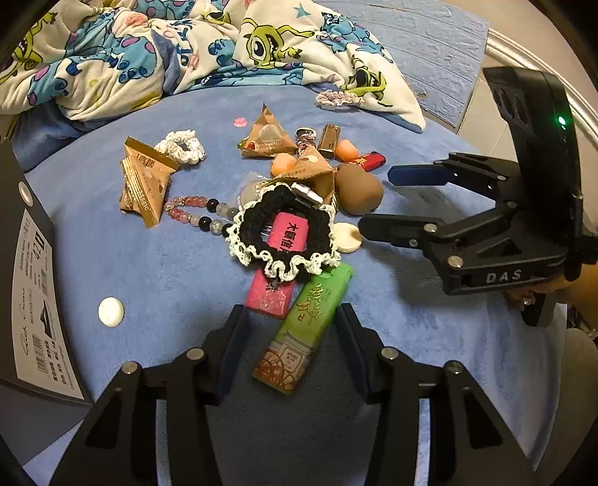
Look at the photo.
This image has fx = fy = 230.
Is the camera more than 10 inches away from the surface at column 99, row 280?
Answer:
no
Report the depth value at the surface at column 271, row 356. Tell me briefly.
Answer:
Its depth is about 4.0 inches.
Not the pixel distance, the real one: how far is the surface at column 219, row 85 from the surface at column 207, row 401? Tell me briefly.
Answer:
About 21.4 inches, straight-line.
